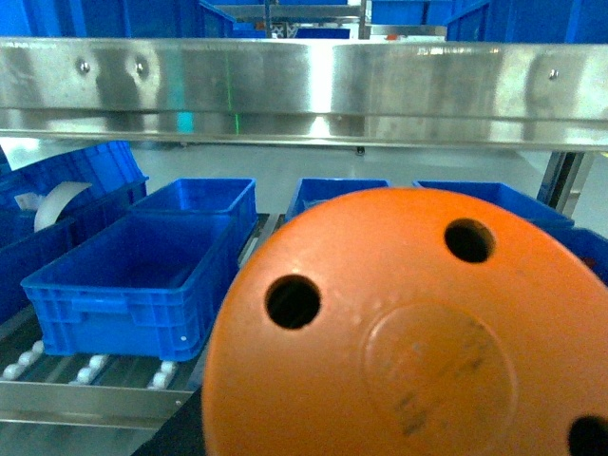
Is the surface at (530, 401) less than 0.08 meters away from where the picture was taken? Answer yes or no. -> Yes.
Is the surface at (240, 376) less than 0.1 meters away from where the picture was taken? Answer yes or no. -> Yes.
Is the surface at (61, 24) less than 0.93 meters away from where the picture was taken? Answer yes or no. -> Yes.
Is the surface at (280, 360) less than 0.2 meters away from where the picture was taken? Answer yes or no. -> Yes.
Is the surface at (141, 25) less than 0.2 meters away from where the picture was taken? Answer yes or no. -> No.
Is the surface at (48, 165) less than 0.5 meters away from where the picture was taken? Answer yes or no. -> No.
Measure the surface at (61, 24) to the surface at (280, 360), straight line. Measure in m. Leave out the unit. -> 0.481
